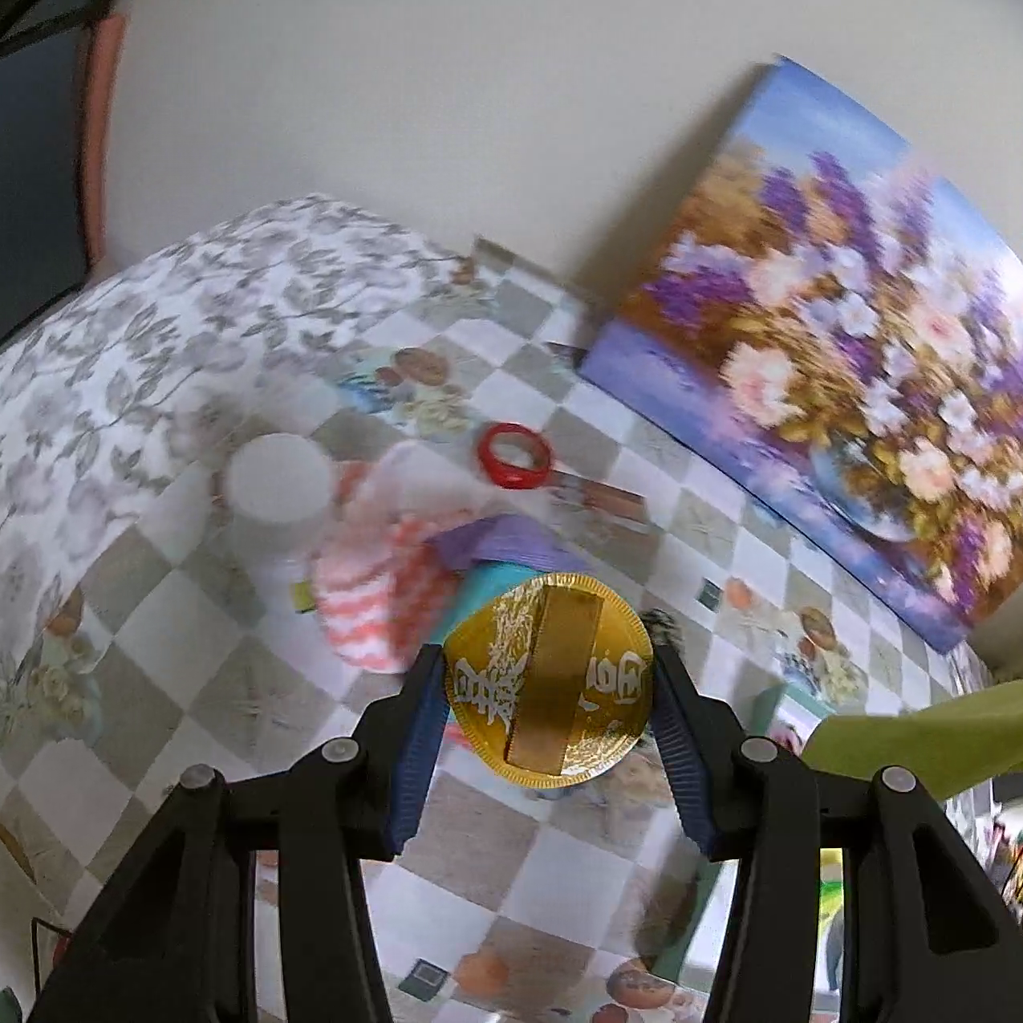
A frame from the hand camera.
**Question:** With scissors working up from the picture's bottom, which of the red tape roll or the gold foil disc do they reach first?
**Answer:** the gold foil disc

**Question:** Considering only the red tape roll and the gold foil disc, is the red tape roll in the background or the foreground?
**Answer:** the background

